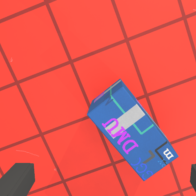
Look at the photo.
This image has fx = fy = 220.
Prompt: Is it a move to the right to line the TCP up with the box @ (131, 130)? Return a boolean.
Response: True

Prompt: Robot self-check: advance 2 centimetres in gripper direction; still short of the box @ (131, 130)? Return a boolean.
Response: True

